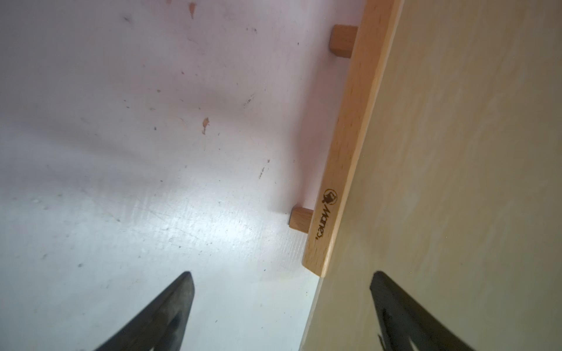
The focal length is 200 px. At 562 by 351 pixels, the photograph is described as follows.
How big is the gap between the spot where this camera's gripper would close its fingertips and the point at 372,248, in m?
0.076

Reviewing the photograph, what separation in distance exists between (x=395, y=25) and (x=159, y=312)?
185 mm

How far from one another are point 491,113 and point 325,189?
100 mm

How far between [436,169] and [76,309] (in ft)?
0.768

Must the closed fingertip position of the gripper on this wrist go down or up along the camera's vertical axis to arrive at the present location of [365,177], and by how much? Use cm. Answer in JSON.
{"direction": "up", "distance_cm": 4.7}

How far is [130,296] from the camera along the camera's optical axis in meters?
0.135

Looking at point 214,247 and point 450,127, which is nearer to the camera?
point 450,127

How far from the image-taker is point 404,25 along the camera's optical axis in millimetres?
123

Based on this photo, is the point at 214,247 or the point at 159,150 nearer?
the point at 159,150

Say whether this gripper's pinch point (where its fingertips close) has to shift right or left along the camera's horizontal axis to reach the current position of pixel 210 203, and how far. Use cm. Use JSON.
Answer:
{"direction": "left", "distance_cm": 5.4}

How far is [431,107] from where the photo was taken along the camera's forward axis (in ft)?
0.386

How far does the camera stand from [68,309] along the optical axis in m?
0.119

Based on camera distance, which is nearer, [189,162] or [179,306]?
[179,306]

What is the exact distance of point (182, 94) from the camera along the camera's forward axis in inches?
4.87

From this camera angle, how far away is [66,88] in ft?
0.327

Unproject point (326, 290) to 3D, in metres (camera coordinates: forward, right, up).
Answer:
(0.155, 0.035, -0.087)

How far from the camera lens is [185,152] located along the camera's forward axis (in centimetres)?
13.2

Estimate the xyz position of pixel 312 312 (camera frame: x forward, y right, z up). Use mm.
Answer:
(161, 24, -107)

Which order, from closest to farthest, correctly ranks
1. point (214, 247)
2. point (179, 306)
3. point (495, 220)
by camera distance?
point (179, 306) → point (495, 220) → point (214, 247)

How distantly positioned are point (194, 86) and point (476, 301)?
0.202m

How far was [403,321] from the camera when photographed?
0.071 meters

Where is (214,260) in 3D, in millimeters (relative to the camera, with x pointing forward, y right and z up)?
(159, -55, -67)

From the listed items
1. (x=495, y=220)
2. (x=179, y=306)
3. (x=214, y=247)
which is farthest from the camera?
(x=214, y=247)

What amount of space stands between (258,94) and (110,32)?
85 mm

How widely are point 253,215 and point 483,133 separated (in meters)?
0.156

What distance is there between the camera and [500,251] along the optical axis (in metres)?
0.103

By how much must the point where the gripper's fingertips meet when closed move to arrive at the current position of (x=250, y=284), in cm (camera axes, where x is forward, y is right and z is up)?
(8.7, -2.9, -4.7)
